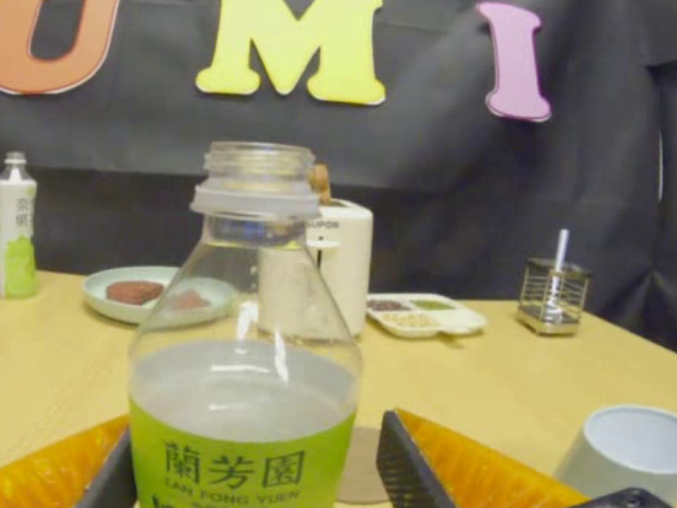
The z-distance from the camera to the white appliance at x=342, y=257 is 0.508 m.
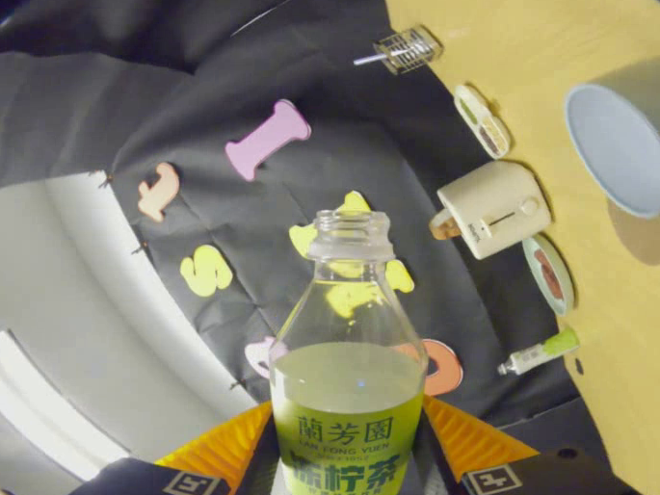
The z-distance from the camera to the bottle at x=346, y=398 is 0.089 m.
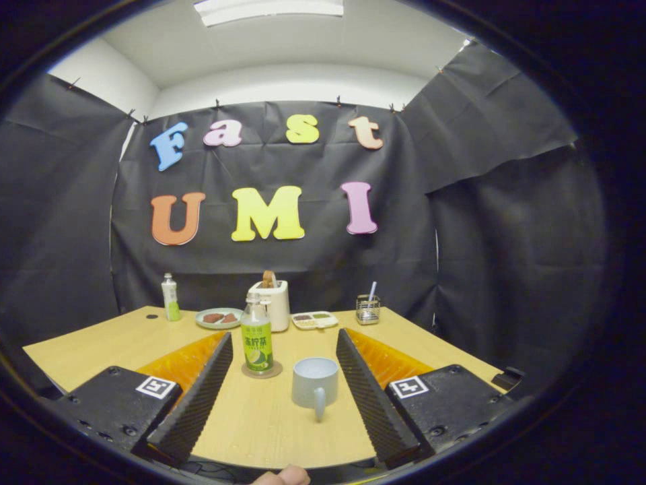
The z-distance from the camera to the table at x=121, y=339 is 0.370 m.
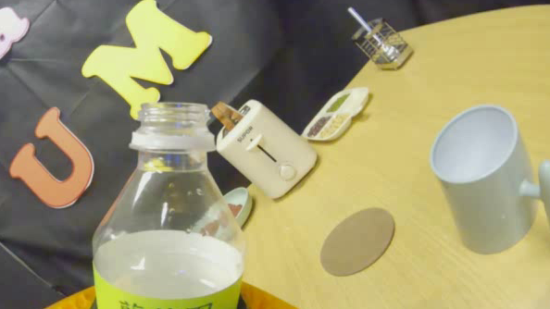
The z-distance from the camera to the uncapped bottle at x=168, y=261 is 0.091 m.
